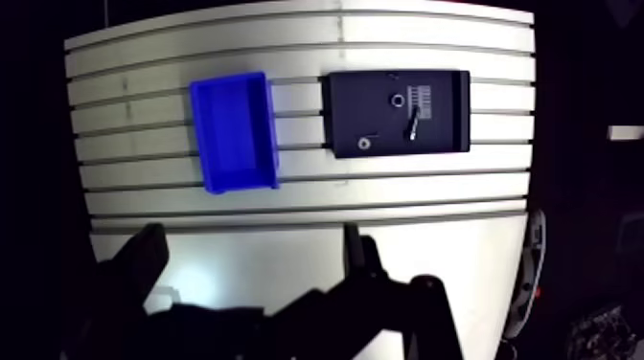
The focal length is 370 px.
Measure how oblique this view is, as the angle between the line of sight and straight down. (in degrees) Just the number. 15
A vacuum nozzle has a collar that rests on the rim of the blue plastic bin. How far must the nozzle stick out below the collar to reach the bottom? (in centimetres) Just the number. 7.1
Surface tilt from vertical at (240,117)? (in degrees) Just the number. 89
